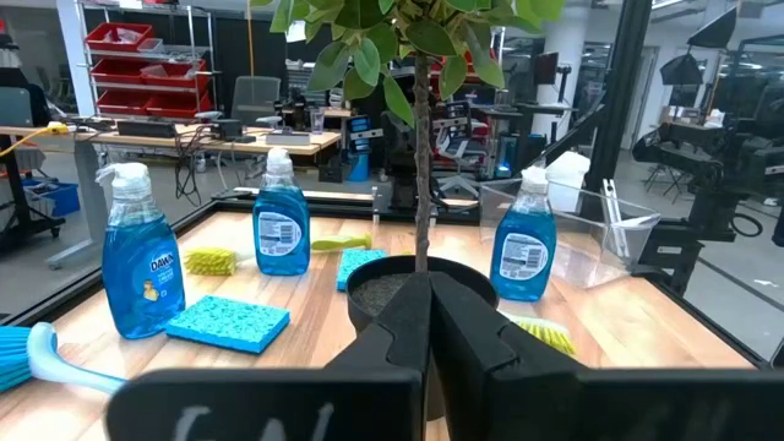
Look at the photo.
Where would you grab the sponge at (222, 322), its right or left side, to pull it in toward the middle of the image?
Right.
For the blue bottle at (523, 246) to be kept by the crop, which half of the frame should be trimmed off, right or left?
Left.
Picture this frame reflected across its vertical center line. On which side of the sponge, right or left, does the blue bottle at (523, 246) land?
Left.
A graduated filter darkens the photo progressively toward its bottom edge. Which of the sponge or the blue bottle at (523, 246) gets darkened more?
The sponge.
